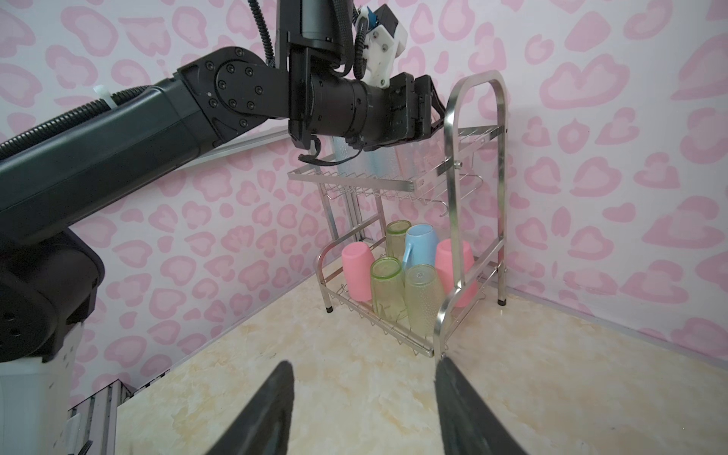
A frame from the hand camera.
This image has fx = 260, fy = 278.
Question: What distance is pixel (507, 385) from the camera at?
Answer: 39.5 cm.

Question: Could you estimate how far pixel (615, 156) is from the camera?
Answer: 38.0 cm.

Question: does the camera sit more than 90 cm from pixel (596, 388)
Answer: No.

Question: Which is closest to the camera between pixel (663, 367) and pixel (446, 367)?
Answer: Pixel (446, 367).

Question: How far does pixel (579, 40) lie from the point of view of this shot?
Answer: 36.4 cm.

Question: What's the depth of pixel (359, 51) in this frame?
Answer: 28.4 cm.

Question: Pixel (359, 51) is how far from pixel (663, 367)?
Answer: 58.7 cm.

